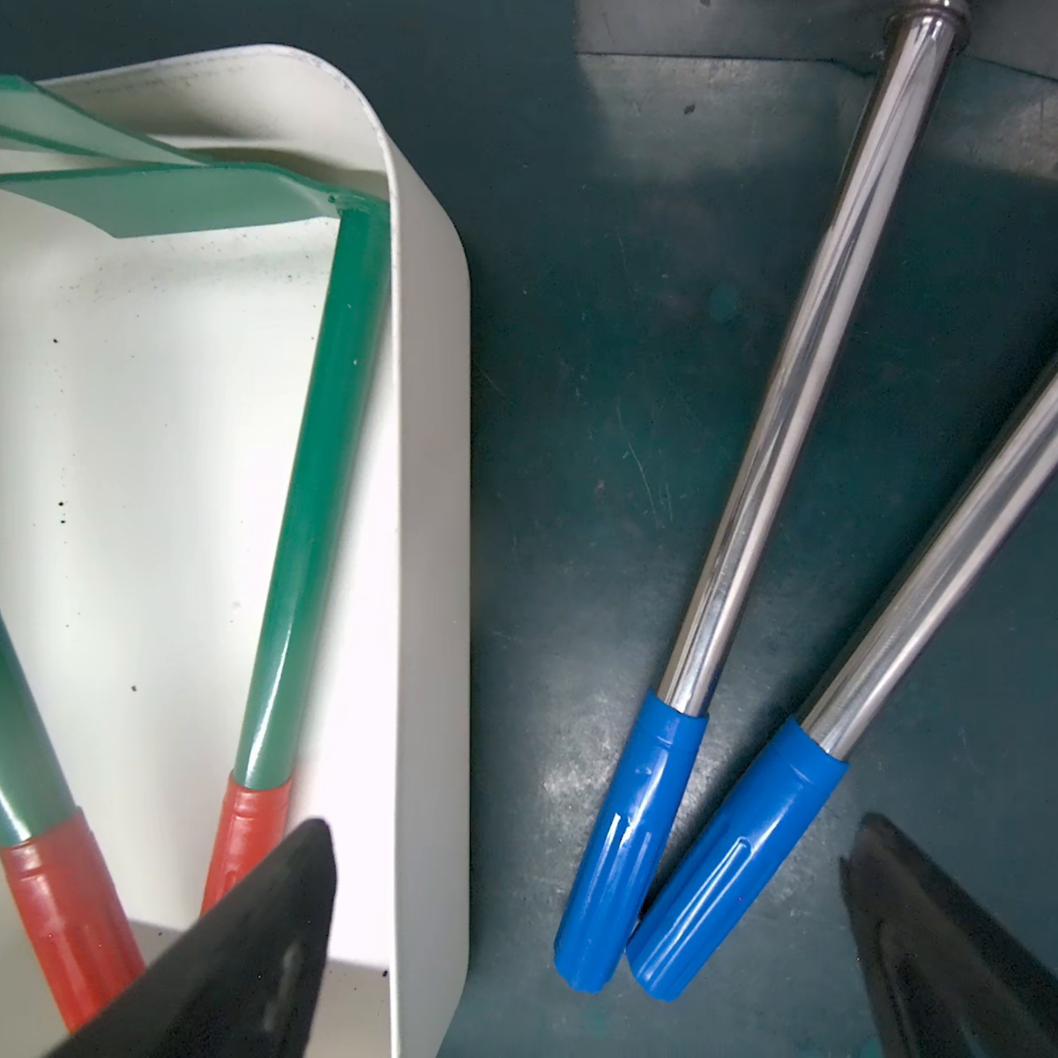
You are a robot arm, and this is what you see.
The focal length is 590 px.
The blue handles @ (634, 860) are roughly 0.03 m across.
The photo places the blue handles @ (634, 860) at a depth of 0.23 m.
